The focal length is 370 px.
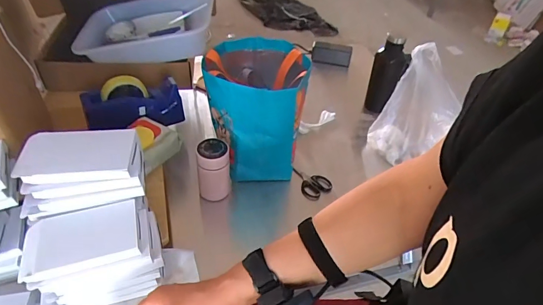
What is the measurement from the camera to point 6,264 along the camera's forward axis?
0.56m

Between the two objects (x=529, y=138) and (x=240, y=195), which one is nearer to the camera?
(x=529, y=138)

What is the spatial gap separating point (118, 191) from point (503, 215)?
48.3 centimetres

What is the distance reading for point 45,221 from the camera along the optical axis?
52.3cm

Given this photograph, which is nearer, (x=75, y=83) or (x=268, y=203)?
(x=268, y=203)

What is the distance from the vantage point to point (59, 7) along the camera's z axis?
1072mm

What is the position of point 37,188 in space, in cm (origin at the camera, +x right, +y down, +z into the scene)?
(-32.4, 5.0, 50.9)

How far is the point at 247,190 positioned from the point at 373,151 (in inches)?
13.52

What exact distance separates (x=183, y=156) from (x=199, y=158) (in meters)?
0.16

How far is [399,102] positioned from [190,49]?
55.6 centimetres

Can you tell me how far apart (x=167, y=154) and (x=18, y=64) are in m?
0.31

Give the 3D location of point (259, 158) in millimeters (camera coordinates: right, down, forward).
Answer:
(-26, 13, 791)

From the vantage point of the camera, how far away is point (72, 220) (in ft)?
1.75

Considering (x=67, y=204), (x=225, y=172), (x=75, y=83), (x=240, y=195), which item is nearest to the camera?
(x=67, y=204)

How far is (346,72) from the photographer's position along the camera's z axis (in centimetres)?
129.2

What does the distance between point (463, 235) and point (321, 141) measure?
2.370 feet

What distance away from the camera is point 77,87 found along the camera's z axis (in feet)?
3.35

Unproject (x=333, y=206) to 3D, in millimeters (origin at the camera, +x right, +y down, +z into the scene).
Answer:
(72, 63, 430)

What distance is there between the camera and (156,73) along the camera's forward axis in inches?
40.26

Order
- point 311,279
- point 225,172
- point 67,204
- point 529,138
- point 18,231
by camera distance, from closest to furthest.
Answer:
point 529,138, point 311,279, point 67,204, point 18,231, point 225,172

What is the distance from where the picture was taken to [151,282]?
558 millimetres

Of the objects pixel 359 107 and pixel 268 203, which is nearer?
pixel 268 203

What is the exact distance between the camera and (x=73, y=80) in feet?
3.27
